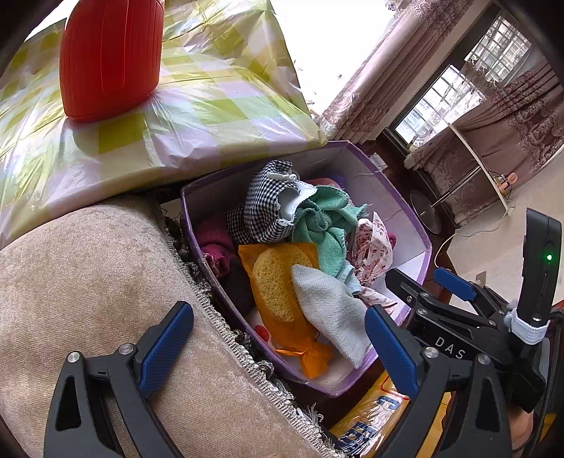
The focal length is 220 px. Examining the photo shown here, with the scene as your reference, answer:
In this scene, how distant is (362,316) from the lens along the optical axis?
7.66 inches

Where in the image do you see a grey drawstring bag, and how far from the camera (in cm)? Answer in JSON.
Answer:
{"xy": [331, 310], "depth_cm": 18.0}

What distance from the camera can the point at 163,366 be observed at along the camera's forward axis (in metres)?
0.07

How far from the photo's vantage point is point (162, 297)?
4.11 inches

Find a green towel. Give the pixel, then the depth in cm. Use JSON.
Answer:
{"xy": [324, 225], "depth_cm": 26.7}

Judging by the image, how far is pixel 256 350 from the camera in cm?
15.6

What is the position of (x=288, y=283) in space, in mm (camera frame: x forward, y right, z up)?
(211, 10, -40)

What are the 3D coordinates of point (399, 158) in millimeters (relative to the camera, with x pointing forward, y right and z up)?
(1689, 1135, 791)

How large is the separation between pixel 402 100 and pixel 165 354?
1667 mm

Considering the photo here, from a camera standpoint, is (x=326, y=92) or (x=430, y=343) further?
(x=326, y=92)

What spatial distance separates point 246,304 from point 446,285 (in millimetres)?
213

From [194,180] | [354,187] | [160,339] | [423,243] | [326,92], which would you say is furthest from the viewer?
[326,92]

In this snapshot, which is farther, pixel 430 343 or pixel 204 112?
pixel 204 112

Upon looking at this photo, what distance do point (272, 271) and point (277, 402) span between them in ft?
0.39

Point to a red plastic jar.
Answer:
[109, 59]

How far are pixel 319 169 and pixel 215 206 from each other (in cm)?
20.7

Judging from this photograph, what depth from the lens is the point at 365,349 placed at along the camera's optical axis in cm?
17.3

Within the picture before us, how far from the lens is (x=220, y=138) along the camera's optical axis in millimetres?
194

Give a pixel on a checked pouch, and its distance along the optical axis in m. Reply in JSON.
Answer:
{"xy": [261, 211], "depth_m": 0.197}

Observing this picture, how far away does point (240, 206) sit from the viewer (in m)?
0.25

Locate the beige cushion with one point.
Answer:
(88, 282)

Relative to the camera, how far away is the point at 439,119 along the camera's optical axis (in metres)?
1.23

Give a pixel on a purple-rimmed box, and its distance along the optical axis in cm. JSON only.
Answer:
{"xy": [405, 208], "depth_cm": 32.8}
